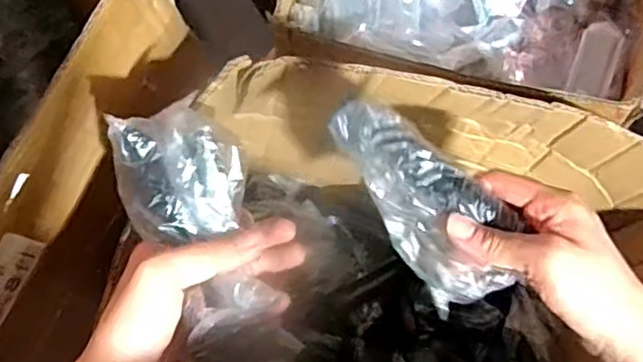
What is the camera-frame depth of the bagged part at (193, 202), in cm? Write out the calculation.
Opposite edges: (163, 108), (235, 327)
Real size across the view ~ 14.0 cm
Size in pixels = sqrt((235 - 163)**2 + (327 - 108)**2) = 231 px
Focal length ~ 650 px
Depth = focal length * real size / size in pixels = 650 * 14.0 / 231 = 39.4 cm
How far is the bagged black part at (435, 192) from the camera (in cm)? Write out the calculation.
Opposite edges: (351, 100), (485, 296)
Real size across the view ~ 15.4 cm
Size in pixels = sqrt((485 - 351)**2 + (296 - 100)**2) = 237 px
Depth = focal length * real size / size in pixels = 650 * 15.4 / 237 = 42.2 cm
